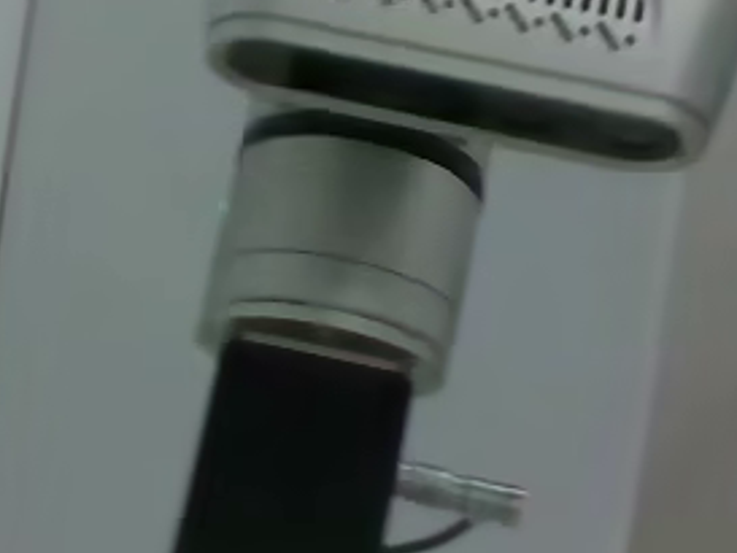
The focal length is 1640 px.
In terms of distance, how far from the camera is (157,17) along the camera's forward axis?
3.250 feet

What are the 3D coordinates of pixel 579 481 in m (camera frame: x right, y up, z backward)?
(0.118, -0.116, -0.940)

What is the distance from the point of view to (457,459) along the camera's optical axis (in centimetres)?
94.6

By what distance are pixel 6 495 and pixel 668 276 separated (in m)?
0.412

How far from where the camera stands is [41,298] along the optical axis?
0.992 meters

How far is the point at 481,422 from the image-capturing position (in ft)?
3.099

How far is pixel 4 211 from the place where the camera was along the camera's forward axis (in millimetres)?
999

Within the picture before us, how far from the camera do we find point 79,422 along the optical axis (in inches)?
38.65

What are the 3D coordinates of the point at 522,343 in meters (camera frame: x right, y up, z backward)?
(0.087, -0.039, -0.945)

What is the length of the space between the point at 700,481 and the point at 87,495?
3.272ft

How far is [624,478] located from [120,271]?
1.047 ft

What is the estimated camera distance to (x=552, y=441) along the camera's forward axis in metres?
0.941

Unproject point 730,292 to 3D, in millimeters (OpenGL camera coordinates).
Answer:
(385, -18, -1810)

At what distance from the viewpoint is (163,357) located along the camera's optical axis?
976 millimetres

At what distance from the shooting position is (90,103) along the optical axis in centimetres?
99.5
